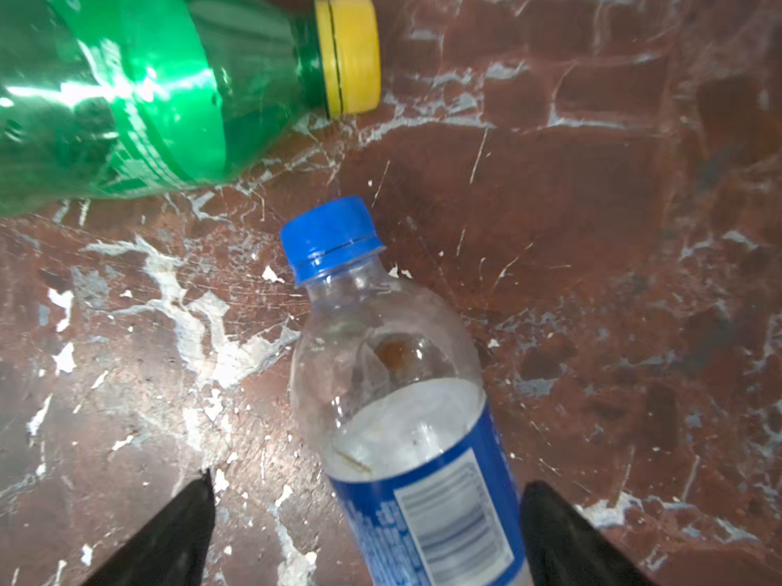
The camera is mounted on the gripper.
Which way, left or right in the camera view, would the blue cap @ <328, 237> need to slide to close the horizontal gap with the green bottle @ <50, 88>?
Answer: left
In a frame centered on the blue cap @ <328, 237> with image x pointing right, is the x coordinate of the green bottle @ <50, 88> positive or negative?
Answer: negative
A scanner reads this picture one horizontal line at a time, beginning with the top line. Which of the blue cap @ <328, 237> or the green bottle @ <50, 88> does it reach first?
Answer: the green bottle
